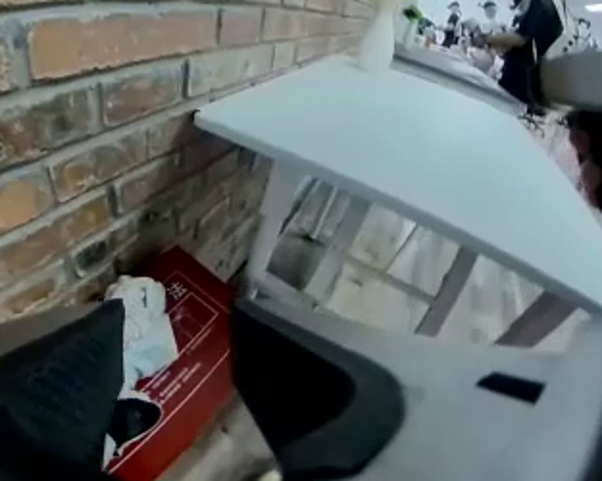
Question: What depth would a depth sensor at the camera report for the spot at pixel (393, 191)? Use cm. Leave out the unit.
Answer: 29.5

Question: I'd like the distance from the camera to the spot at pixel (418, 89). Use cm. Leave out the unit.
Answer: 72.7

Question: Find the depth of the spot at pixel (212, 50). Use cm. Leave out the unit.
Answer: 29.2

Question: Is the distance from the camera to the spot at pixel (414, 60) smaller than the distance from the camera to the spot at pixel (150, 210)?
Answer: no

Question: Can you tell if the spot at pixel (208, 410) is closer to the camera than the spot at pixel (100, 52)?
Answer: no

